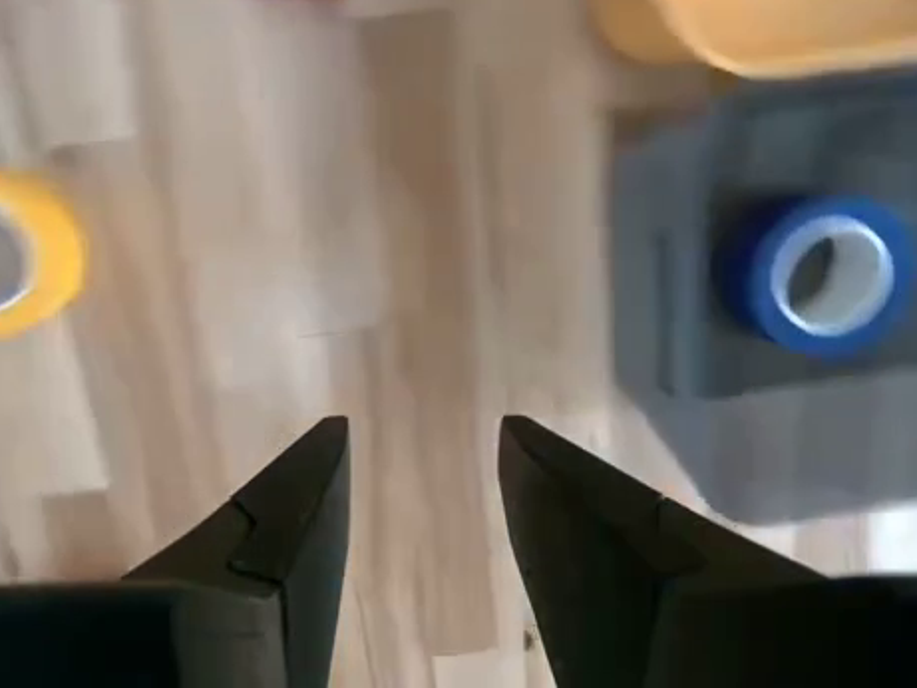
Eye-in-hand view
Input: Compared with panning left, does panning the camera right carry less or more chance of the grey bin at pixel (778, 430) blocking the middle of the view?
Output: More.
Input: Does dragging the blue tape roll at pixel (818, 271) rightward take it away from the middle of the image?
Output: Yes.
